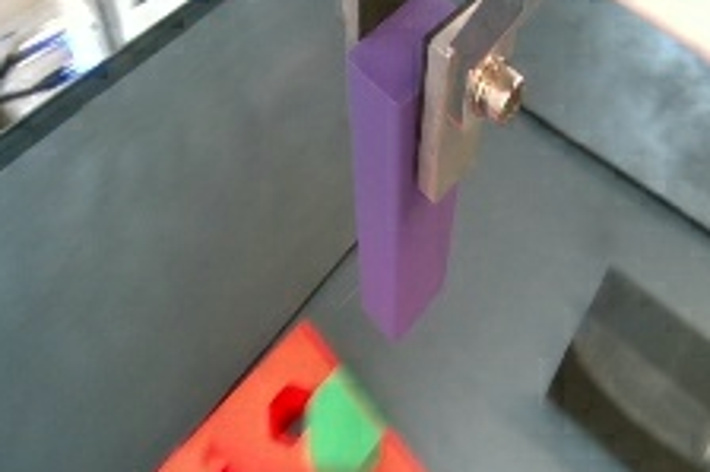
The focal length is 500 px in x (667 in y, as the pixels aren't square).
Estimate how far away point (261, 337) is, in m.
0.45
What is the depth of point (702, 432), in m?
0.41
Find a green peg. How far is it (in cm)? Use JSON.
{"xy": [347, 435], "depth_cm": 26.4}
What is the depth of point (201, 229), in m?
0.42
